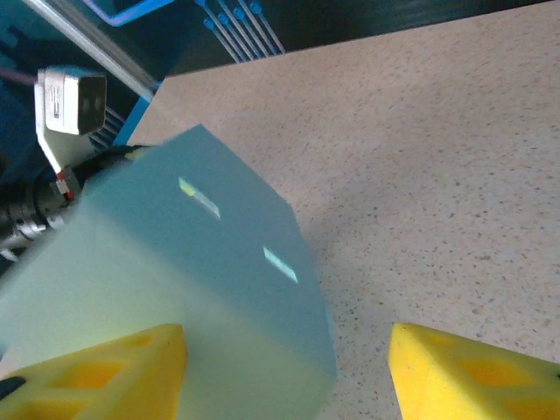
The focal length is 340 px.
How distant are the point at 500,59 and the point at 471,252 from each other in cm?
21.2

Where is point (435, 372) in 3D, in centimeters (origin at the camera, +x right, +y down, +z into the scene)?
(3.0, 3.1, 6.6)

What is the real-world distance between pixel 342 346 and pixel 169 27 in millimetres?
620

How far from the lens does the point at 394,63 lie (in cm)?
42.2

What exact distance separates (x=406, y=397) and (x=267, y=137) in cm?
44.0

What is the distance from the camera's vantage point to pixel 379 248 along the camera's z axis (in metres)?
0.33

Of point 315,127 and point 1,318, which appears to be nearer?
point 1,318

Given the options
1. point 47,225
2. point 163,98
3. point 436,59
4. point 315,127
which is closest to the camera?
point 47,225

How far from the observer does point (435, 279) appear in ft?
0.95

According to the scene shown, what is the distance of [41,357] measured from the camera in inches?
3.74

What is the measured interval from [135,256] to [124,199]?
0.074 ft

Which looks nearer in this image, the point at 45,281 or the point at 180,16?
the point at 45,281

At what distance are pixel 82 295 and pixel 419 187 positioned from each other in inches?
12.15

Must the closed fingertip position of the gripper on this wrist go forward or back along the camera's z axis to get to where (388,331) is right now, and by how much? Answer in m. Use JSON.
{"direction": "forward", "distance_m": 0.198}

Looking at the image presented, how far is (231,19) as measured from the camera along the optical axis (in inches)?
21.50

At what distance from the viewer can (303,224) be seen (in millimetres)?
390

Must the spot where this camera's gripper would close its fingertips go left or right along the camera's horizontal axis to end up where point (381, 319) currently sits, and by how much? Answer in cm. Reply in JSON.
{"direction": "right", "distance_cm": 8.6}

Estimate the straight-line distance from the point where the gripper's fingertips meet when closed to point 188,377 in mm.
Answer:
32

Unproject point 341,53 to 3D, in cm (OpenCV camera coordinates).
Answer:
(8.6, -22.8, 48.6)

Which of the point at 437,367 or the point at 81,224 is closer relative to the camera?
the point at 437,367

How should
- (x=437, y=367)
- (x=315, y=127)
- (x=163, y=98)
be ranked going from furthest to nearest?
(x=163, y=98), (x=315, y=127), (x=437, y=367)

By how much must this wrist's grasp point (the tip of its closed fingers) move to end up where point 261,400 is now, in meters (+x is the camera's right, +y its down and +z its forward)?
(-0.008, 0.024, 0.014)

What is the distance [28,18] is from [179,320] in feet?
2.74

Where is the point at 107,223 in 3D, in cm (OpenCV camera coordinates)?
(-4.8, 0.3, 9.4)

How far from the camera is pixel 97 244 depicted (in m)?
0.09

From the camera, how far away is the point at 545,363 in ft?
0.22

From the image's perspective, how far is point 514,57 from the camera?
33.9 cm
